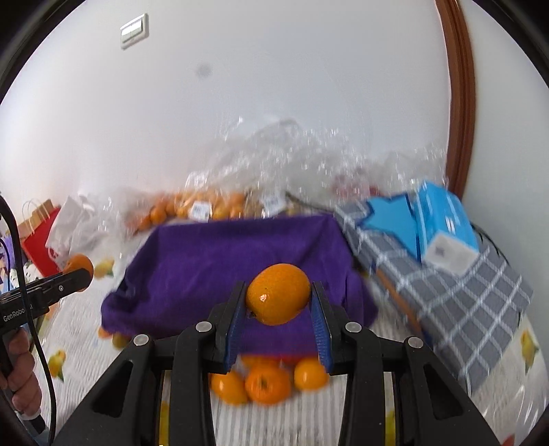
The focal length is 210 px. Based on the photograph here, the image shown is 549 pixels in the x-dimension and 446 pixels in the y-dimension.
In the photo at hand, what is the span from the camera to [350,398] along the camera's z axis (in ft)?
0.14

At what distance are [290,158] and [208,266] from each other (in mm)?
266

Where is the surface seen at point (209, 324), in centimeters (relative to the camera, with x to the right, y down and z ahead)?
(-2.8, 3.7, 7.7)

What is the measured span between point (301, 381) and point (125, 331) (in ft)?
0.78

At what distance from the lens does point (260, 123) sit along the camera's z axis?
1.366 ft

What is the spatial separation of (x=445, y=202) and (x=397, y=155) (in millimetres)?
223

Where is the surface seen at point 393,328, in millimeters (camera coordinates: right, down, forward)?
(134, 111, 202)

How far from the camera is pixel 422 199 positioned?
29.6 cm

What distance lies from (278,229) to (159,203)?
0.31m

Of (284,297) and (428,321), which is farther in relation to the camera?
(428,321)

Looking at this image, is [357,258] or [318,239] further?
[318,239]

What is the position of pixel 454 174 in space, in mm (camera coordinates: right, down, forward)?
(480, -161, 409)

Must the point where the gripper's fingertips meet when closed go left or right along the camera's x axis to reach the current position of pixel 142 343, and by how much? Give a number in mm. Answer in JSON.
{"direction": "left", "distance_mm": 53}

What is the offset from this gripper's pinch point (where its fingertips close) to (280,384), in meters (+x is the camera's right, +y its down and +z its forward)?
(0.000, 0.093, 0.019)

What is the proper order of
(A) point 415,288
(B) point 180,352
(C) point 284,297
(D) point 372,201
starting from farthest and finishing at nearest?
(D) point 372,201 > (A) point 415,288 > (C) point 284,297 > (B) point 180,352

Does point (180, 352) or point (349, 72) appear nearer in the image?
point (180, 352)

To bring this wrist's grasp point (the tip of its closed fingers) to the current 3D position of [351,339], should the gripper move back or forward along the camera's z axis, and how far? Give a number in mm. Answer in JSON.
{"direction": "back", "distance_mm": 59}

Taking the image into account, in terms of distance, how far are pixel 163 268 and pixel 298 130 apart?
379 mm

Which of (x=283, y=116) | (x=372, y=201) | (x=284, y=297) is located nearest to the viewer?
(x=284, y=297)

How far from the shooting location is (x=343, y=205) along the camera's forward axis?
32.4cm

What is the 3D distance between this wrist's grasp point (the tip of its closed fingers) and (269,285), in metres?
0.03

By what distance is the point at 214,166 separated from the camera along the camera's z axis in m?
0.45

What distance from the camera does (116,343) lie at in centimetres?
19.3

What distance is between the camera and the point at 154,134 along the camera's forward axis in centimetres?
42.0

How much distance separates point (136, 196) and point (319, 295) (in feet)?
1.46

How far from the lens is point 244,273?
11.62 inches

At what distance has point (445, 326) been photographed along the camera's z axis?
151mm
